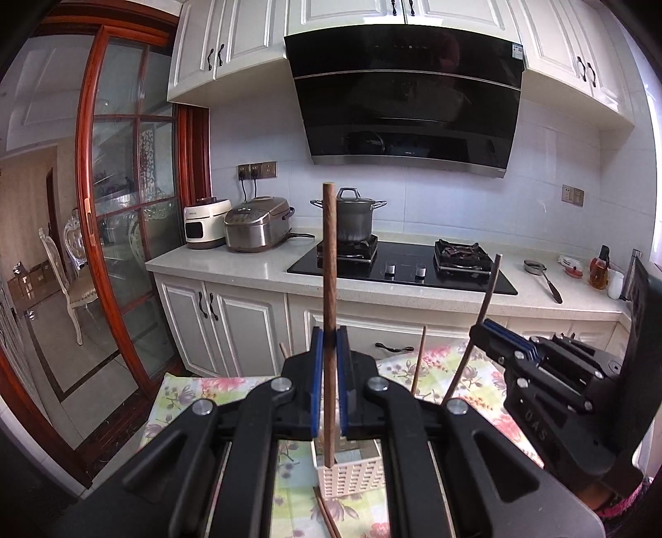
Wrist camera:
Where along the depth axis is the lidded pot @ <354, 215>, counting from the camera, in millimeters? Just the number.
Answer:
913
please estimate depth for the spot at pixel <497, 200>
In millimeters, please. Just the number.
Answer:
1025
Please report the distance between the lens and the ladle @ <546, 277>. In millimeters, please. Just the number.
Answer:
718
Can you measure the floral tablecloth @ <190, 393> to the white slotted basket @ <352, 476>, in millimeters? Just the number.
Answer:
403
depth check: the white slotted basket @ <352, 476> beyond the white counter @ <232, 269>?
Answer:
No.
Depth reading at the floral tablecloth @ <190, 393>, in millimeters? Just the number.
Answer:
462
